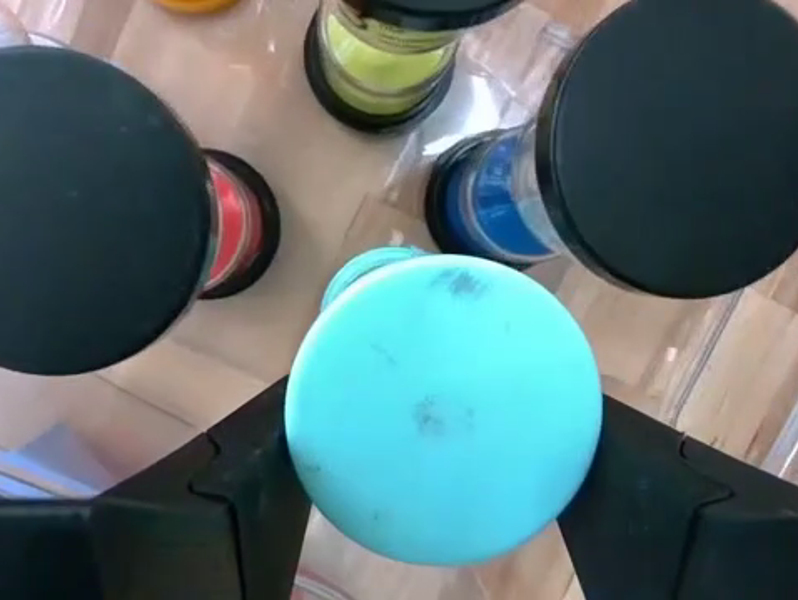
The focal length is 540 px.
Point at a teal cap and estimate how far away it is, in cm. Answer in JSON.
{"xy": [444, 406], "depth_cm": 7.6}
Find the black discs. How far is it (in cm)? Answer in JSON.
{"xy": [40, 208], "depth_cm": 7.6}
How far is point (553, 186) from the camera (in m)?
0.080
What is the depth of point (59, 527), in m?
0.035
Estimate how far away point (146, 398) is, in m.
0.182
